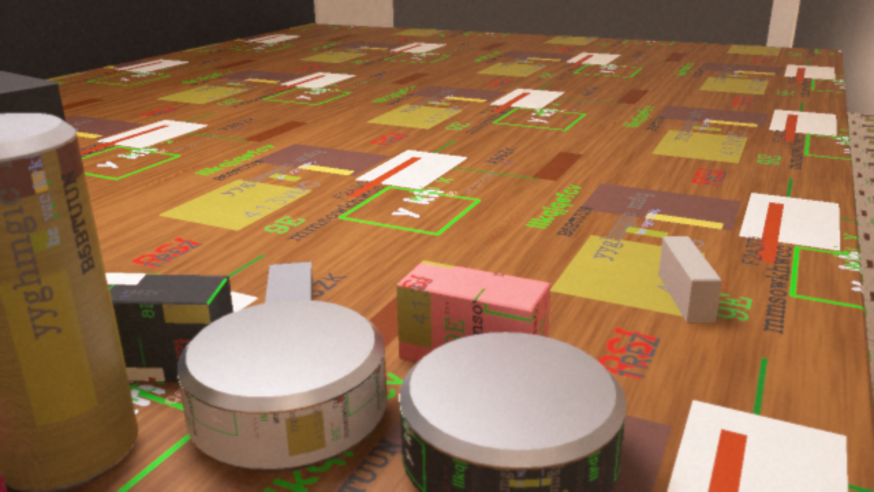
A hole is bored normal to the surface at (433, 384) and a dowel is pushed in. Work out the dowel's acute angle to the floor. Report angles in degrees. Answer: About 90°.
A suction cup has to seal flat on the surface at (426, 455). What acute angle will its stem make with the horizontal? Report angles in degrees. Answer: About 0°.
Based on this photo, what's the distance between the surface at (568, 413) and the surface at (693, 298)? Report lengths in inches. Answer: About 6.0 inches.
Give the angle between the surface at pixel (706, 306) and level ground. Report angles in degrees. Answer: About 90°.
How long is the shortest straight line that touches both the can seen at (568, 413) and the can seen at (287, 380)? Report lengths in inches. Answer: About 0.5 inches.
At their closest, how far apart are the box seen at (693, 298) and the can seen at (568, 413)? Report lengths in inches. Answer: About 4.1 inches.
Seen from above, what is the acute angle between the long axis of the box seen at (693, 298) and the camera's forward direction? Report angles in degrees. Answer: About 1°.
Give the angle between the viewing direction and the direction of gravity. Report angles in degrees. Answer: About 67°.
